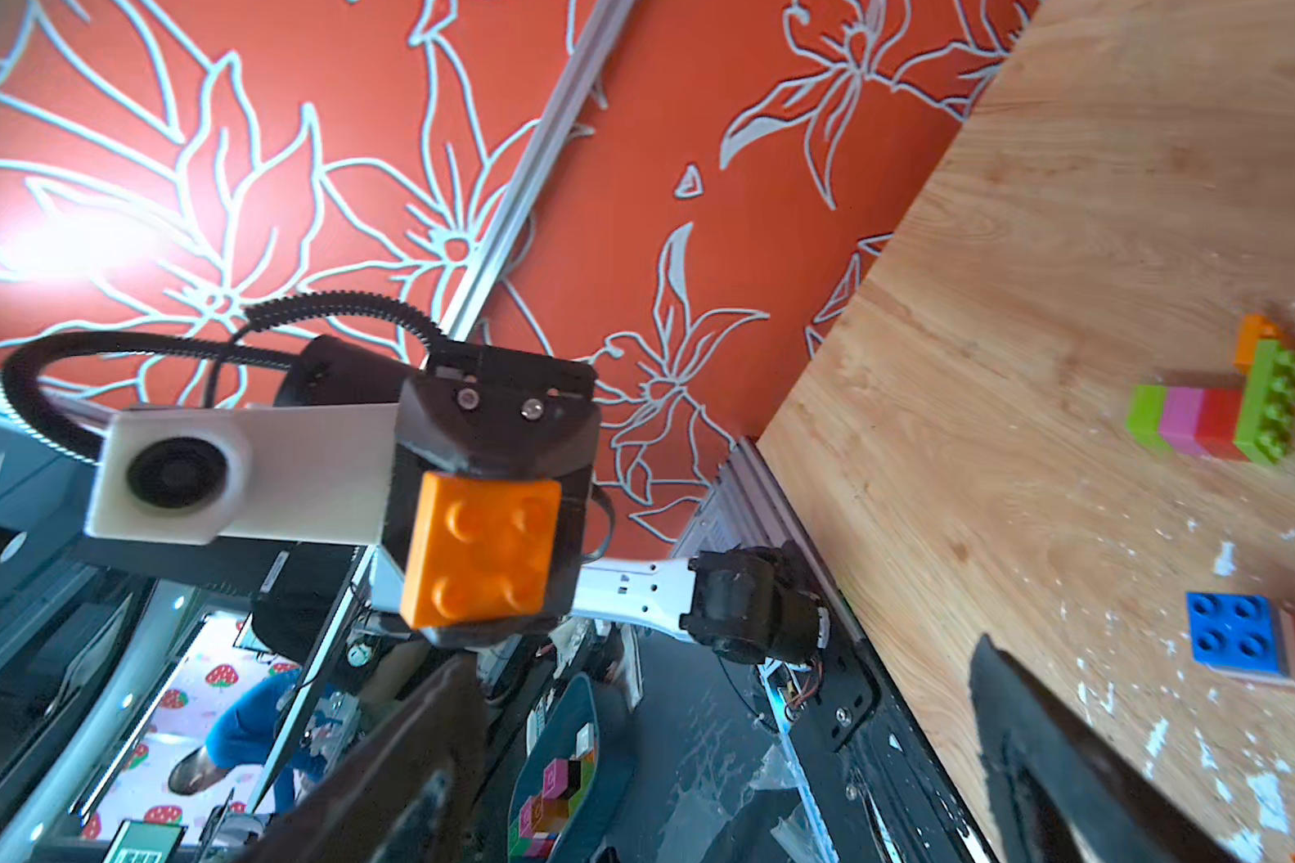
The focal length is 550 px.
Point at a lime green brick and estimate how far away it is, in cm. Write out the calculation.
Pixel: (1270, 403)
Edge pixels: (1258, 462), (1282, 347)
Apparent span = √((1282 − 1258)² + (462 − 347)²) = 117 px
Actual span ≈ 6.5 cm
Depth = focal length × actual span / apparent span = 550 × 6.5 / 117 = 30.6 cm
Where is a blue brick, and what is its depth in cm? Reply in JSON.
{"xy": [1238, 641], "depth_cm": 26.3}
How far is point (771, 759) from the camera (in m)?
0.544
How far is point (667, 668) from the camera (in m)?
0.752
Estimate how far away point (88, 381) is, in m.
0.579
